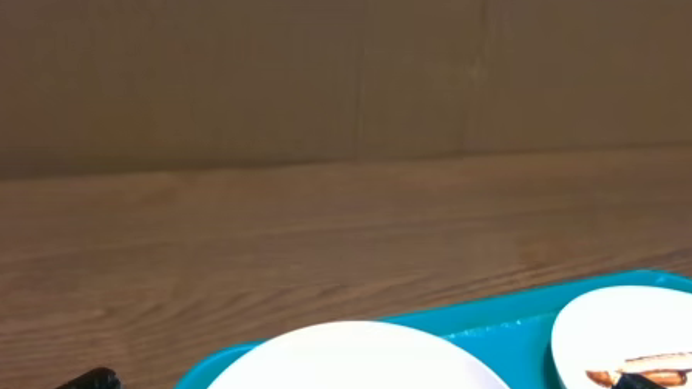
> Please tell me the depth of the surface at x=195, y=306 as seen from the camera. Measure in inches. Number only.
15.0
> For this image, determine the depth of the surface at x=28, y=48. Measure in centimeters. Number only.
51.4
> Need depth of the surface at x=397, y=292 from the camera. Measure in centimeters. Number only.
40.1
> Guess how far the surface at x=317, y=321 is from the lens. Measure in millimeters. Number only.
367
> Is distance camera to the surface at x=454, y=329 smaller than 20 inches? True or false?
true
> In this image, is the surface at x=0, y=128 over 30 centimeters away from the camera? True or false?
true
